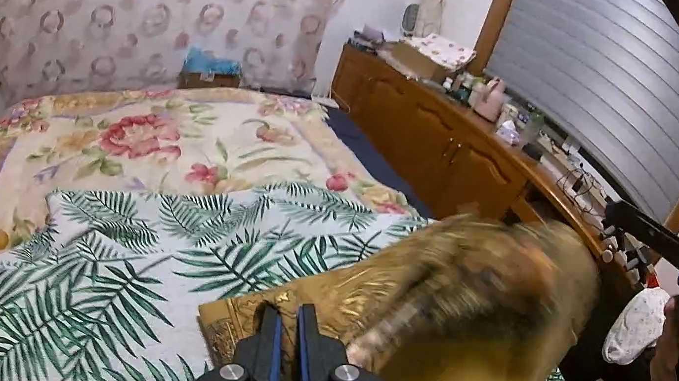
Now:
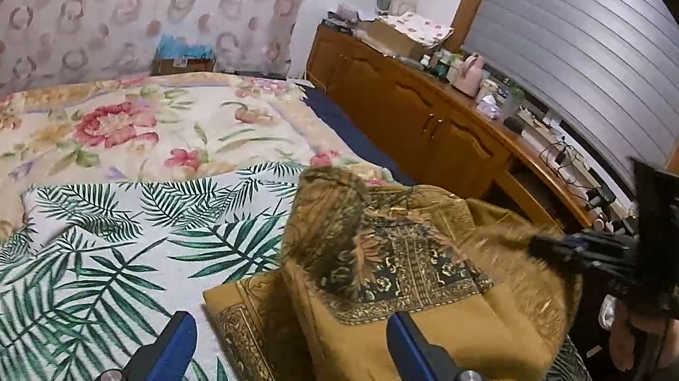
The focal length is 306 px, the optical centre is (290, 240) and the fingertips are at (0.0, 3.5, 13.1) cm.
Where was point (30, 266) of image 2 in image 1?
[52, 270]
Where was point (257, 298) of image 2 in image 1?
[244, 315]
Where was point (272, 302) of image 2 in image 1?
[257, 318]
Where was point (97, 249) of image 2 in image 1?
[111, 260]
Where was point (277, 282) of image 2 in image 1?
[263, 302]
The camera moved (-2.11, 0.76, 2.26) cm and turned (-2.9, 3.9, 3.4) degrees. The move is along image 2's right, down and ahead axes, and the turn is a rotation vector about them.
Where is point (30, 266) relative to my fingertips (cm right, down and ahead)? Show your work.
In image 1: (52, 270)
Lens distortion: too large to triangulate
Depth ~ 14.4 cm
Right of the camera ~ -16.8 cm
Down from the camera ~ 1.7 cm
From the fingertips = (right, down, depth) - fingertips = (-16.8, 1.7, 14.4) - (0.0, 3.5, 13.1) = (-16.8, -1.8, 1.3) cm
Would the fingertips close on that exact spot? no
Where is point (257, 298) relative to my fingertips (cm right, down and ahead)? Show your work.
In image 1: (244, 315)
Lens distortion: small
With the camera's turn undone = (244, 315) rotated by (2.9, -3.9, -3.4) degrees = (227, 303)
Disparity in x = 227 - 257 = -30 px
Pixels from centre = 227 - 290 = -63 px
Depth = (focal length * move right - pixels from centre * move ahead) / disparity = (306 * (-2.11) - (-63) * 2.26) / (-30) = (-645.66 - (-142.38)) / (-30) = -503.28 / (-30) = 16.8 cm
Right of the camera = (x - centre x) * depth / focal length = (257 - 290) * 16.8 / 306 = -1.8 cm
Down from the camera = (y - centre y) * depth / focal length = (298 - 240) * 16.8 / 306 = 3.2 cm
From the fingertips = (right, down, depth) - fingertips = (-1.8, 3.2, 16.8) - (0.0, 3.5, 13.1) = (-1.8, -0.3, 3.7) cm
Would the fingertips close on that exact spot? no
